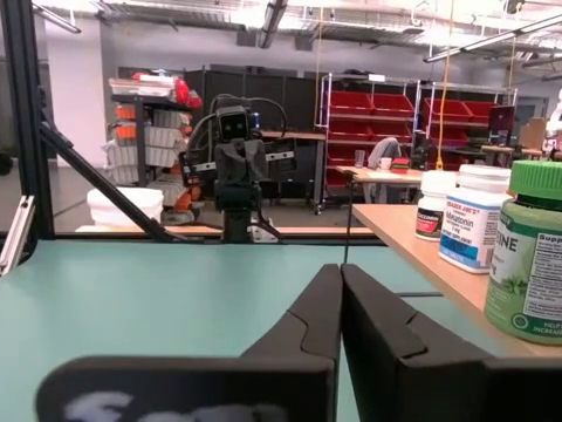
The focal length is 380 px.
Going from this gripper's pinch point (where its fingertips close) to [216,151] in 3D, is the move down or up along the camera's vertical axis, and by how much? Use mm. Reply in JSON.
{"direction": "up", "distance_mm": 106}

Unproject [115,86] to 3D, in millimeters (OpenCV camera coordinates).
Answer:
(-1070, -808, 2511)

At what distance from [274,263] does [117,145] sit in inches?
87.20

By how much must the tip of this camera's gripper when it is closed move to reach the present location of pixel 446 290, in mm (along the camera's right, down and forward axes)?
(109, 41, 171)

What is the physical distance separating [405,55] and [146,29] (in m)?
3.280

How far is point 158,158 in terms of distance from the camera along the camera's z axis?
2732 millimetres

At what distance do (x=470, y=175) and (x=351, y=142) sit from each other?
3997 millimetres

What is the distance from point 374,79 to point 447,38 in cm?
117.1

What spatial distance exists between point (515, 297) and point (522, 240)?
31mm

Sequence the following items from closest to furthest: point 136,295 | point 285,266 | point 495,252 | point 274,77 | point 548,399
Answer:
point 548,399 < point 495,252 < point 136,295 < point 285,266 < point 274,77

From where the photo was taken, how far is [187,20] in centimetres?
476.5

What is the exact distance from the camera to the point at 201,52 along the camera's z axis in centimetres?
481.7

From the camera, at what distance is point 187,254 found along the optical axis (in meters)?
0.725

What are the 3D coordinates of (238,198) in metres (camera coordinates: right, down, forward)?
(-0.080, -0.023, 0.733)

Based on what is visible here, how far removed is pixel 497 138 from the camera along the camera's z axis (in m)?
3.789

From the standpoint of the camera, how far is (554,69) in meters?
4.665

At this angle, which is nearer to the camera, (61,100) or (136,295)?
(136,295)

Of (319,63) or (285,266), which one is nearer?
(285,266)

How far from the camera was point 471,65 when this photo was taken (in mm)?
4793

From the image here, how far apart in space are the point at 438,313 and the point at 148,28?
5213 mm

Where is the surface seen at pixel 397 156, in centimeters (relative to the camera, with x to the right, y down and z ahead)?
(104.0, -48.4, 332.6)

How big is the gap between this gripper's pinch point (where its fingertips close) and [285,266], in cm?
58.8

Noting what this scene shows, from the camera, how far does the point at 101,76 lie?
4.730 meters

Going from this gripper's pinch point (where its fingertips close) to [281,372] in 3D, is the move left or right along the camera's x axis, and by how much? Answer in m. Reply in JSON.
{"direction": "left", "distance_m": 0.017}

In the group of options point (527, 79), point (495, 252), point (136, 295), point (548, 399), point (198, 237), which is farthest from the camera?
point (527, 79)

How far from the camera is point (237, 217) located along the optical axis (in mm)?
758
